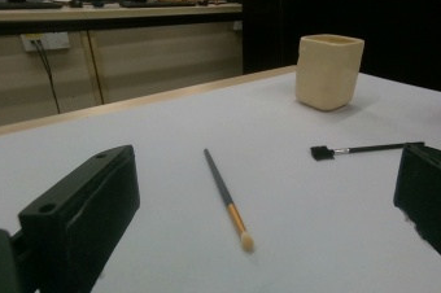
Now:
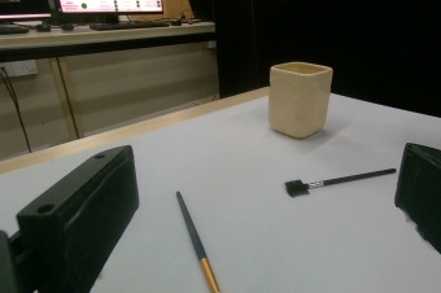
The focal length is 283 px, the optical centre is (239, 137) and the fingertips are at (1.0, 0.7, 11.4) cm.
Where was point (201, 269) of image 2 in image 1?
[228, 214]
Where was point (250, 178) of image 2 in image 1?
[276, 142]
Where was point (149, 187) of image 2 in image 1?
[178, 145]
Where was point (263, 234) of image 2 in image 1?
[288, 190]
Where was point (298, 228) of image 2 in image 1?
[323, 188]
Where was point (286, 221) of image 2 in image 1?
[310, 180]
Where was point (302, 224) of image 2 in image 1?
[327, 185]
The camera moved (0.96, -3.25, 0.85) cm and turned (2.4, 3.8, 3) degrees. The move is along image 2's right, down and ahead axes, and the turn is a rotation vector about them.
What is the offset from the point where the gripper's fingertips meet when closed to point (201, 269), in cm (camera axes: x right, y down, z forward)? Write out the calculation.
Match in image 1: (228, 214)
Lens distortion: small
With the camera's turn undone = (228, 214) rotated by (-2.4, -3.8, -3) degrees = (213, 228)
Shift in y = 228 - 269 = -41 px
Pixels from centre = 228 - 137 = 91 px
Depth = (focal length · move down - pixels from centre · move ahead) / shift = (283 · (-3.25) - 91 · 0.85) / (-41) = (-919.75 - 77.35) / (-41) = -997.1 / (-41) = 24.3 cm
Right of the camera = (x - centre x) · depth / focal length = (201 - 239) · 24.3 / 283 = -3.3 cm
Down from the camera = (y - centre y) · depth / focal length = (269 - 137) · 24.3 / 283 = 11.3 cm
Offset = (right, down, depth) - fingertips = (-3.3, 11.3, 24.3) - (1.0, 0.7, 11.4) = (-4.3, 10.6, 12.9) cm
If I closed now, would that point be between the fingertips? no
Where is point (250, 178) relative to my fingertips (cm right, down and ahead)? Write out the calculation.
Match in image 1: (276, 142)
Lens distortion: small
With the camera's turn undone = (276, 142) rotated by (-2.4, -3.8, -3) degrees = (258, 152)
Shift in y = 152 - 178 = -26 px
Pixels from centre = 152 - 137 = 15 px
Depth = (focal length · move down - pixels from centre · move ahead) / shift = (283 · (-3.25) - 15 · 0.85) / (-26) = (-919.75 - 12.75) / (-26) = -932.5 / (-26) = 35.9 cm
Right of the camera = (x - centre x) · depth / focal length = (250 - 239) · 35.9 / 283 = 1.4 cm
Down from the camera = (y - centre y) · depth / focal length = (178 - 137) · 35.9 / 283 = 5.2 cm
Offset = (right, down, depth) - fingertips = (1.4, 5.2, 35.9) - (1.0, 0.7, 11.4) = (0.4, 4.5, 24.5) cm
If I closed now, would that point be between the fingertips? no
